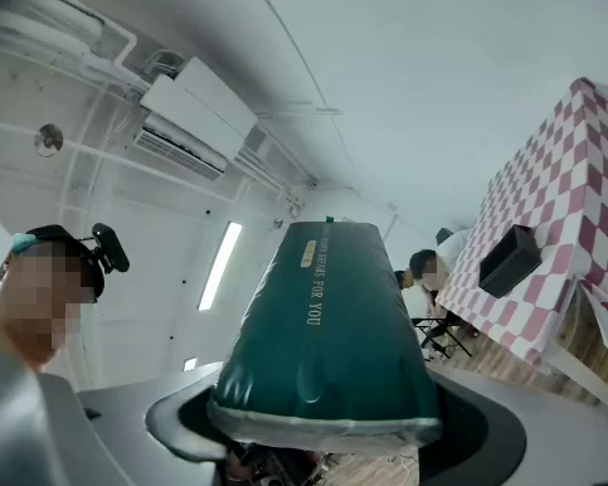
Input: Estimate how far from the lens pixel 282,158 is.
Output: roughly 2.70m
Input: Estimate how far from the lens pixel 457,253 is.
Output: roughly 1.20m
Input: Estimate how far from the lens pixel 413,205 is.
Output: roughly 2.32m
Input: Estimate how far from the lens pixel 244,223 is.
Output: roughly 2.90m
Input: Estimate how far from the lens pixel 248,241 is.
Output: roughly 3.09m
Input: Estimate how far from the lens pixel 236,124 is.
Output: roughly 1.61m
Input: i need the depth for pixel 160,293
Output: roughly 2.28m
